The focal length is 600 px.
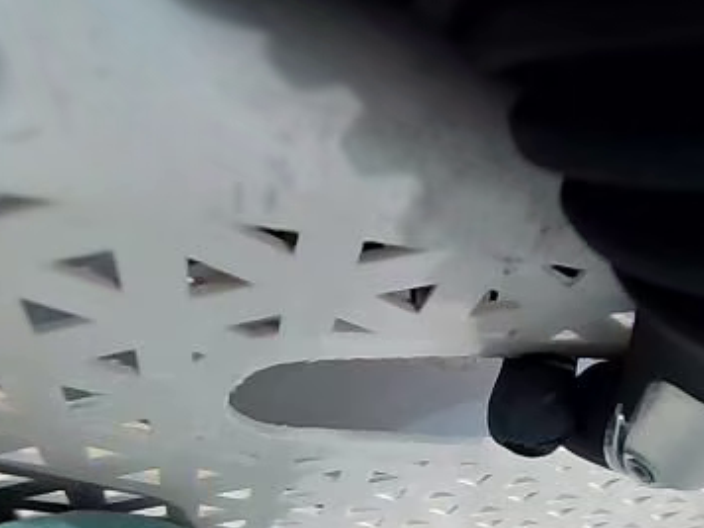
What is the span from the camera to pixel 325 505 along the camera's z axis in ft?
0.534

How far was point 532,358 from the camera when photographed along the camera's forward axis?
0.343 feet

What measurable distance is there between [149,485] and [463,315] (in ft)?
0.297

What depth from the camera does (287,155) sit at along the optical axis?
67mm

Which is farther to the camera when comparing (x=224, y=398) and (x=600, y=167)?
(x=224, y=398)

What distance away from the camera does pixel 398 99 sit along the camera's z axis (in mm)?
60

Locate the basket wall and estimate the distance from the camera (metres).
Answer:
(127, 260), 0.081 metres

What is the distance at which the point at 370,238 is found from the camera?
2.93 inches

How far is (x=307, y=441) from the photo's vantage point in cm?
13.0

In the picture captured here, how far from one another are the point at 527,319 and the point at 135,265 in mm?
53

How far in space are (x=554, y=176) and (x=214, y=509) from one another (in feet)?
0.440

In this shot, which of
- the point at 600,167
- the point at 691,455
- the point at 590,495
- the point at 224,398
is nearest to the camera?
the point at 600,167

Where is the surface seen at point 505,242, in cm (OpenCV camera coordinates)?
(1.8, -0.3, 7.2)

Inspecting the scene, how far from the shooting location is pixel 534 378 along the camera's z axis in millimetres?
103

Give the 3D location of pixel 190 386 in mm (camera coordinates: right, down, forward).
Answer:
(-26, 21, 106)

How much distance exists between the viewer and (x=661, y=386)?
67 mm

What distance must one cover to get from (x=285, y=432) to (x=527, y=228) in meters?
0.073

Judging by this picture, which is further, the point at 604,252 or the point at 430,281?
the point at 430,281
